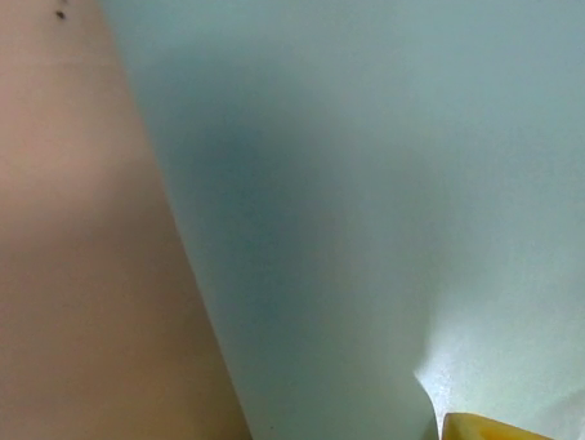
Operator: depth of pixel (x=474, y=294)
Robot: 8.3 cm
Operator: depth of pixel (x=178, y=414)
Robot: 7.8 cm
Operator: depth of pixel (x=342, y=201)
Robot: 7.0 cm
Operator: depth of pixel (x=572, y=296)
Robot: 9.1 cm
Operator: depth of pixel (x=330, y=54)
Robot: 6.5 cm
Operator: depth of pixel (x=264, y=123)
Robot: 6.4 cm
